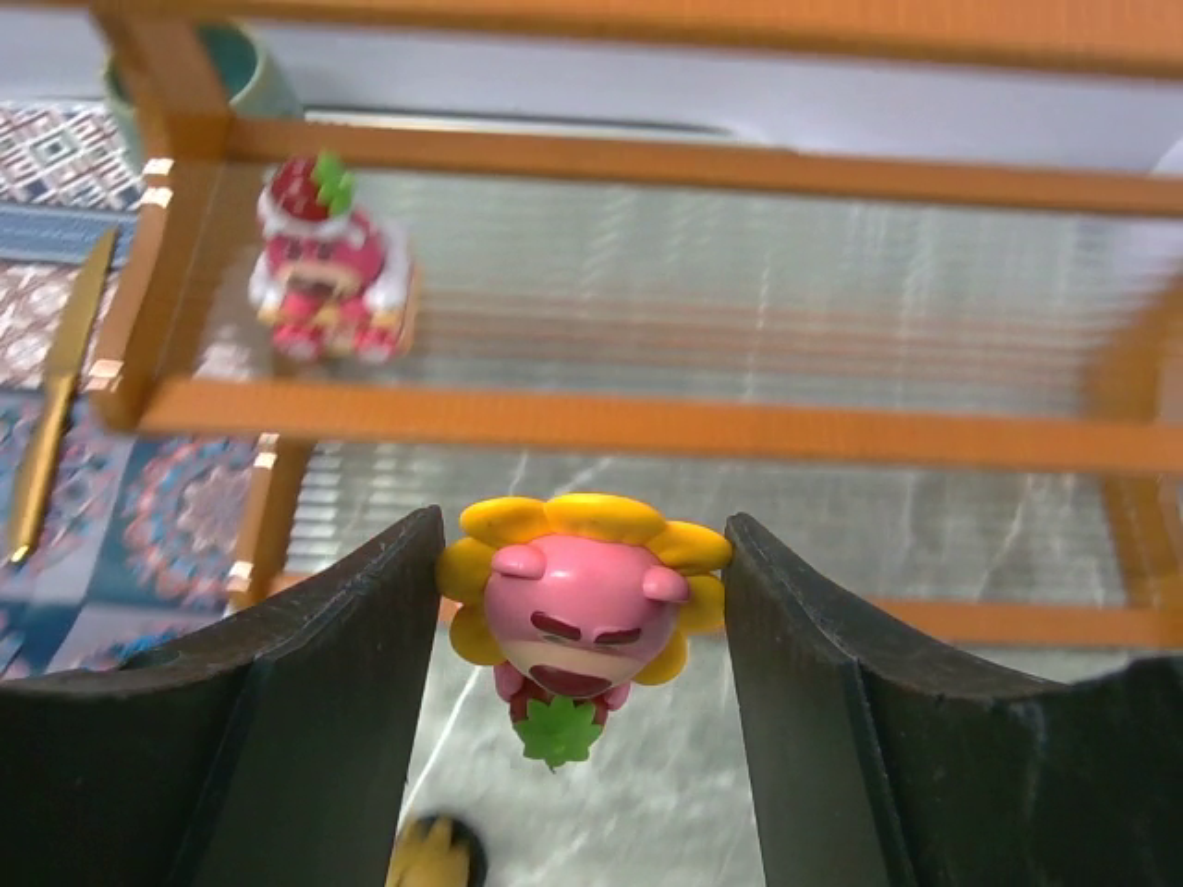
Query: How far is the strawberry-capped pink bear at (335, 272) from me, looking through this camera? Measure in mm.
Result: 235
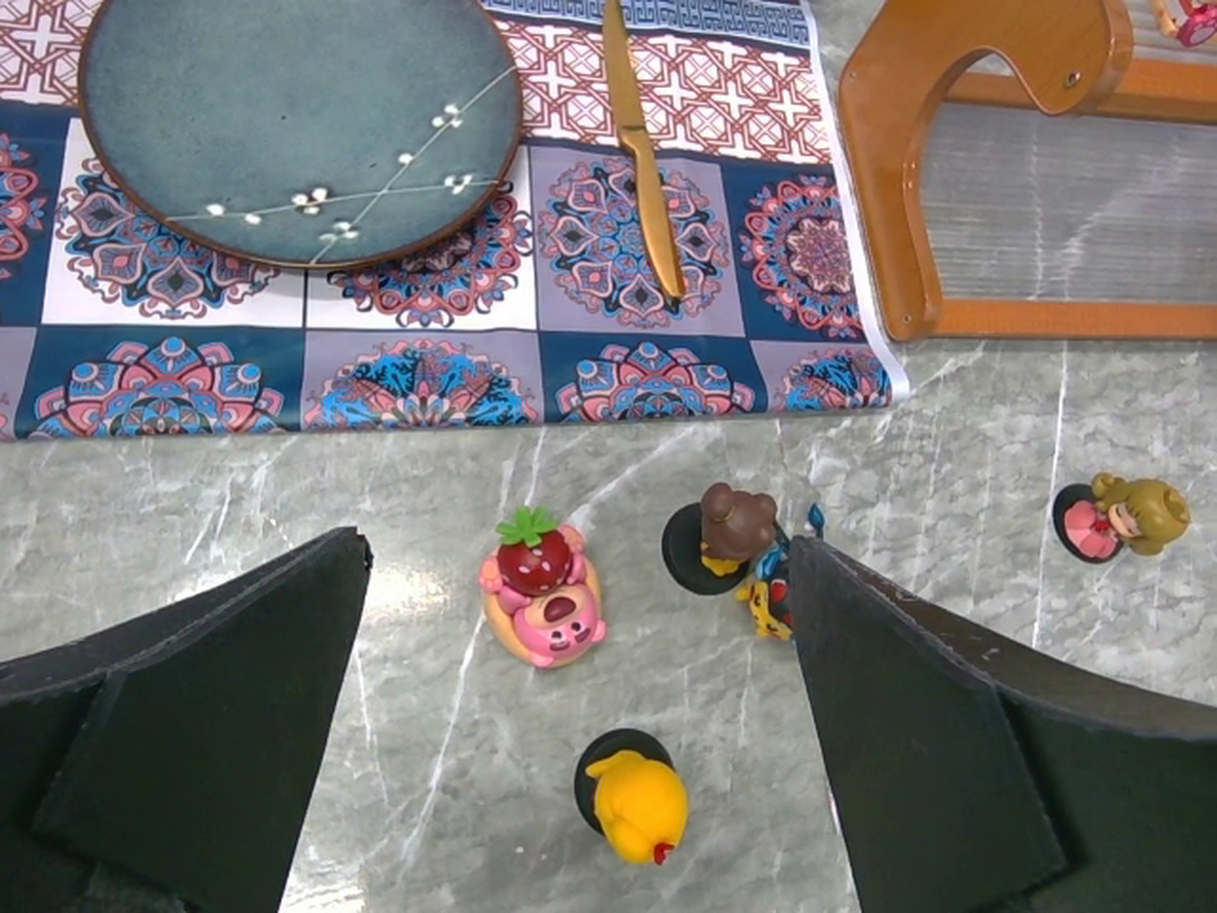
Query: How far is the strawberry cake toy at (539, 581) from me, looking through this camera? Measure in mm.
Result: 307
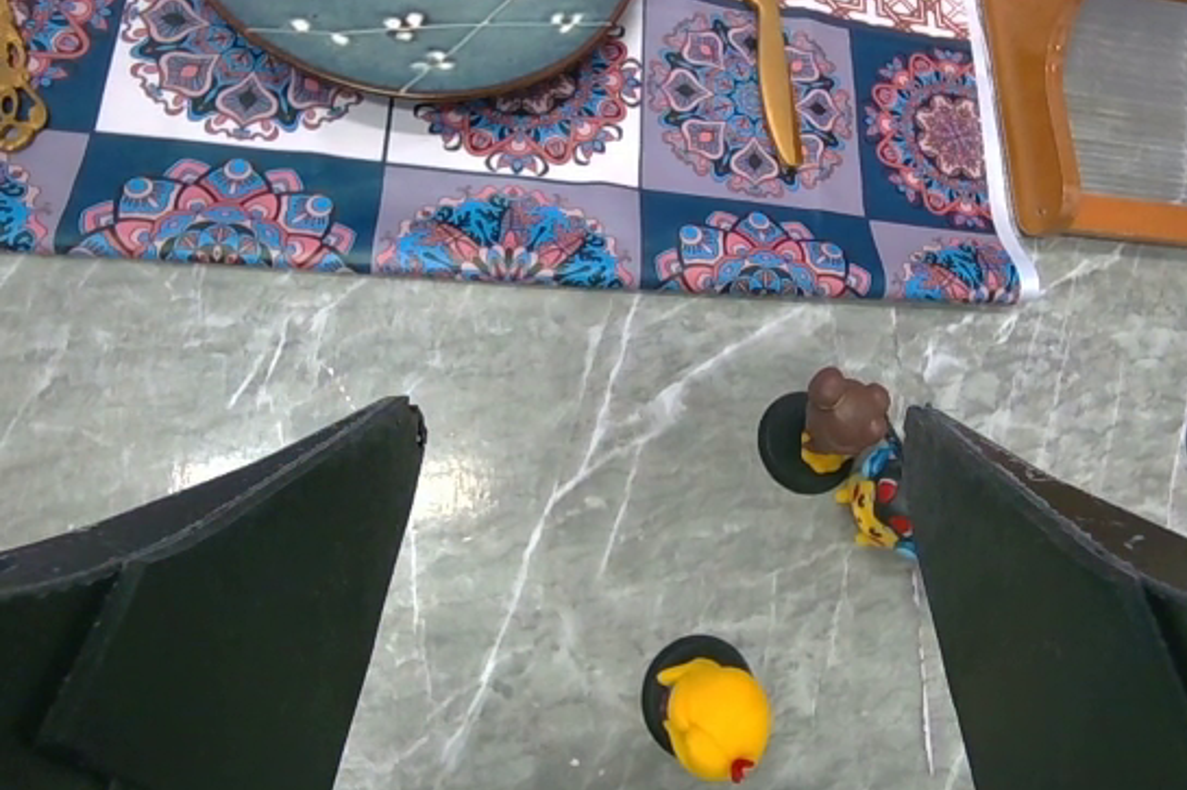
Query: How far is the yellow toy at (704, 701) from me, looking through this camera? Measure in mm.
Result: 294
